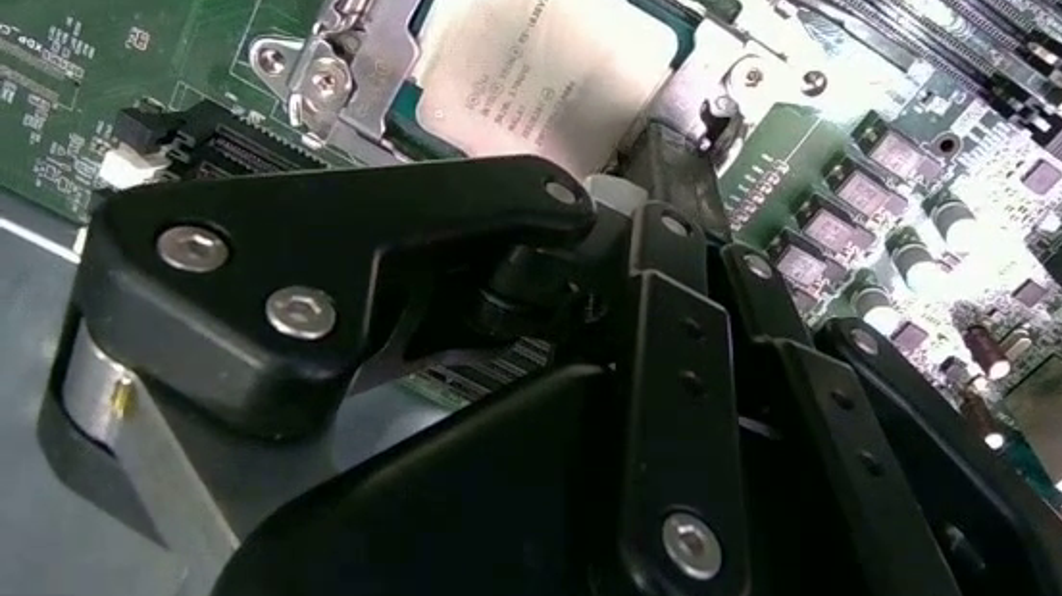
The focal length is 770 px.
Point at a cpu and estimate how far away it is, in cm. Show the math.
Position in the image: (547, 52)
Edge pixels: (435, 10), (628, 125)
Span in the image = sqrt((628 - 435)**2 + (125 - 10)**2) = 225 px
Physical span ~ 4.2 cm
Distance = focal length * physical span / span in the image = 770 * 4.2 / 225 = 14.4 cm
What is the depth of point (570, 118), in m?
0.149
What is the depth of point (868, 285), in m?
0.173
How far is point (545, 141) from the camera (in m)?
0.152
